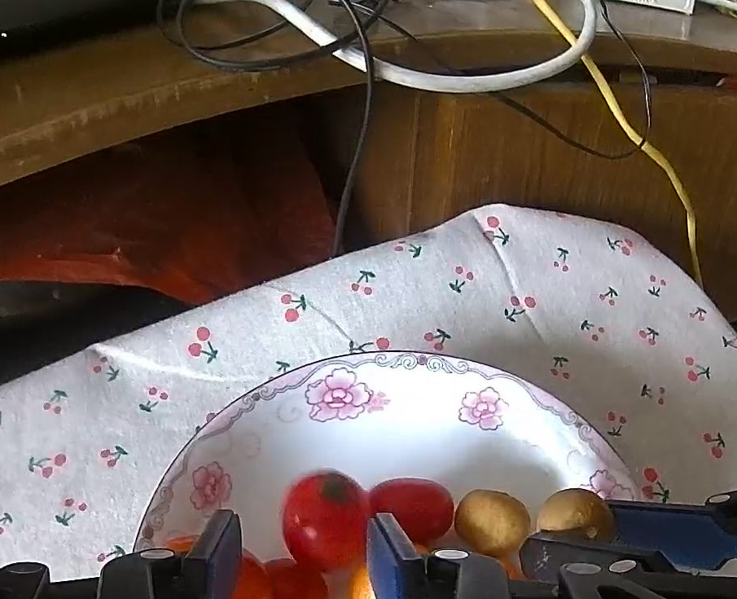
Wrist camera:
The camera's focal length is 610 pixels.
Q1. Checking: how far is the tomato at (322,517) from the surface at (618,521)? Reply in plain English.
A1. Looks like 10 cm.

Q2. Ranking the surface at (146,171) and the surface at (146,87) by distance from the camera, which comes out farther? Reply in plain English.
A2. That would be the surface at (146,171).

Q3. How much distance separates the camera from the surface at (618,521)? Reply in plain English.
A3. I'd estimate 18 cm.

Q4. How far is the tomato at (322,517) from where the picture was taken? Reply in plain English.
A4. Roughly 20 cm from the viewpoint.

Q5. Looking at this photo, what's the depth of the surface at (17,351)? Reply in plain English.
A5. About 32 cm from the camera.

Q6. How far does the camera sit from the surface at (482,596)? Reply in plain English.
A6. Approximately 9 cm.

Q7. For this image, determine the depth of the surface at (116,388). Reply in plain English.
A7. 27 cm or so.

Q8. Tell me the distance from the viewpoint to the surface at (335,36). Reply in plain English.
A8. It's roughly 24 cm from the lens.

